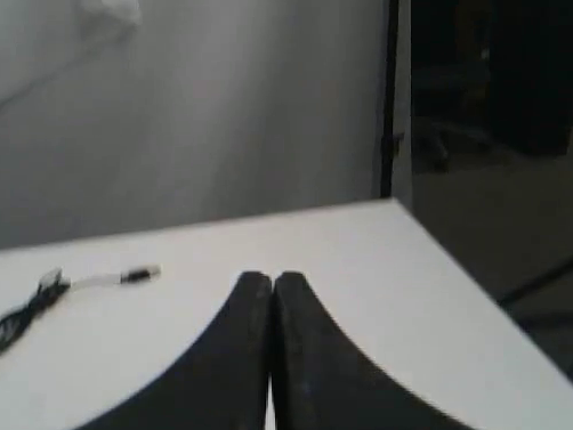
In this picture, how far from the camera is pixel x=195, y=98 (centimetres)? 103.9 centimetres
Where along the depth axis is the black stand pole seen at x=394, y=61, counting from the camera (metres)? 1.088 metres
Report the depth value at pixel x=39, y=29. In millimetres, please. 927 millimetres
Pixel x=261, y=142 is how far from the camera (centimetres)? 110.3 centimetres
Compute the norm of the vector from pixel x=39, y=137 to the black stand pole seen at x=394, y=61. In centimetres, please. 67.9 centimetres
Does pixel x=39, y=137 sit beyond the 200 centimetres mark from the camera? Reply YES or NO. NO
